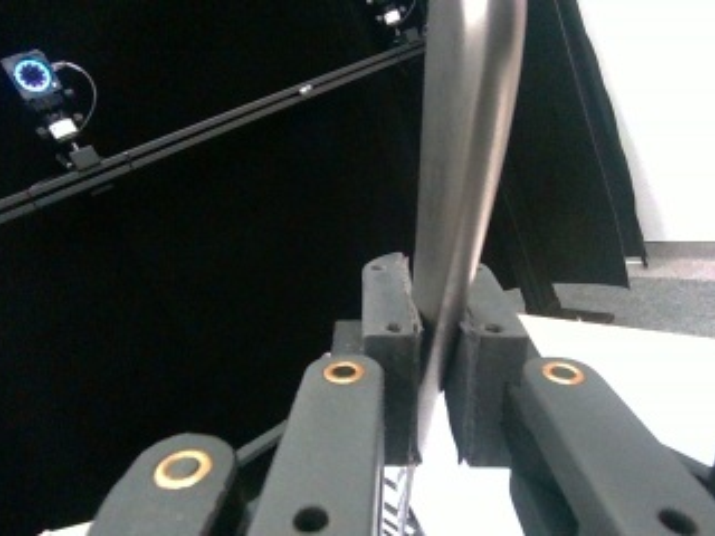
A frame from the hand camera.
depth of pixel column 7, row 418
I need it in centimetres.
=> around 104.9cm
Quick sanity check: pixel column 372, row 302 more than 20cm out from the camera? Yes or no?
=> no
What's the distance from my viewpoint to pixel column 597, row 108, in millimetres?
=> around 1669mm
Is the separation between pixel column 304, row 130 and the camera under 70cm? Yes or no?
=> no
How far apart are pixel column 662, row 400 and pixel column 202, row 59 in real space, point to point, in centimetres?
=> around 119.9cm
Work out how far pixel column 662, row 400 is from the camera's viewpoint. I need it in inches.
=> around 15.3in
